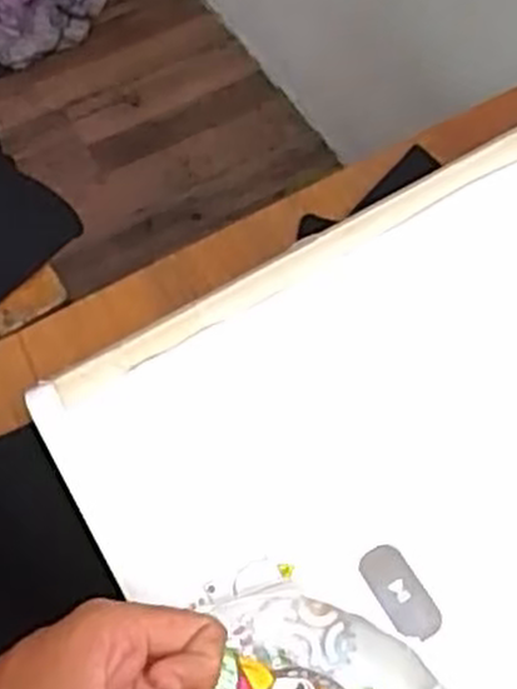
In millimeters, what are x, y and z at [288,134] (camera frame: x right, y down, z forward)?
(61, -424, 1861)

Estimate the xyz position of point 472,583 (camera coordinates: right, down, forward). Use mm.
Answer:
(121, 135, 547)

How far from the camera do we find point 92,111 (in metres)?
1.825

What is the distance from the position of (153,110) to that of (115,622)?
1.607 m

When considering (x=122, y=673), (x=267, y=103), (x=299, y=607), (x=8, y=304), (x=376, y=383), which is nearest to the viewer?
(x=122, y=673)

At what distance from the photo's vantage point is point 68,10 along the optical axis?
193.5cm

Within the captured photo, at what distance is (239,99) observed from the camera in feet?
6.093

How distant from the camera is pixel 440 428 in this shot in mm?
572

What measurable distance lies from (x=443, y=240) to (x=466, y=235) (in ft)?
0.050

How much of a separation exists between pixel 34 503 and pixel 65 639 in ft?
1.008

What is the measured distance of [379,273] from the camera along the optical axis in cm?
57.5

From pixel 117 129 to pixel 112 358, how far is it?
136.8 cm

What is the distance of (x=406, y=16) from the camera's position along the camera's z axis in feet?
6.609

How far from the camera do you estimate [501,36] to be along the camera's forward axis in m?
2.016

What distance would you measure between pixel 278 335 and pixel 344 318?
0.043 metres

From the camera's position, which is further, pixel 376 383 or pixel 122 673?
pixel 376 383

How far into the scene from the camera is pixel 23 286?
3.385 feet

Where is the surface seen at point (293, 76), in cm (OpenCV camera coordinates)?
(8.3, -63.5, 218.5)

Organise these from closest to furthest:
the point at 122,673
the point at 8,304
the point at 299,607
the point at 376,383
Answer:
the point at 122,673 → the point at 299,607 → the point at 376,383 → the point at 8,304

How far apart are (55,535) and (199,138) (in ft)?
4.275

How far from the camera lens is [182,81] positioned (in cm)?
188.6

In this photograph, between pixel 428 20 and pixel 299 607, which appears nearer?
pixel 299 607

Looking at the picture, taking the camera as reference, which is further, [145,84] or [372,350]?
[145,84]
